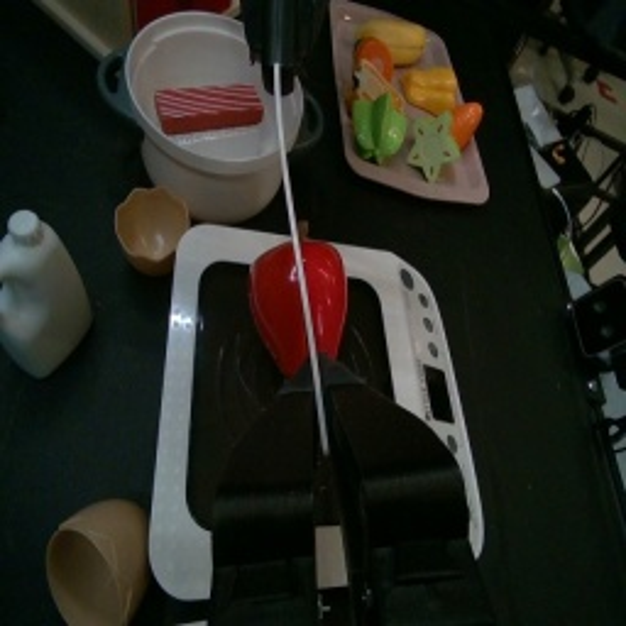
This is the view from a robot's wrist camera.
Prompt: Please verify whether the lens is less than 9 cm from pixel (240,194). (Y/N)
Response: N.

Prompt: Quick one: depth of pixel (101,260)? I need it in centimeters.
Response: 21.6 cm.

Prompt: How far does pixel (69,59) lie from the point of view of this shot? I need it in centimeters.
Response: 27.0 cm.

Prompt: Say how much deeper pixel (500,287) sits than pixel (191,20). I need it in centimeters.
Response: 4.5 cm.

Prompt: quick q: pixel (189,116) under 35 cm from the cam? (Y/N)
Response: Y.

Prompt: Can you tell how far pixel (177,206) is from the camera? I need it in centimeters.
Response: 21.7 cm.

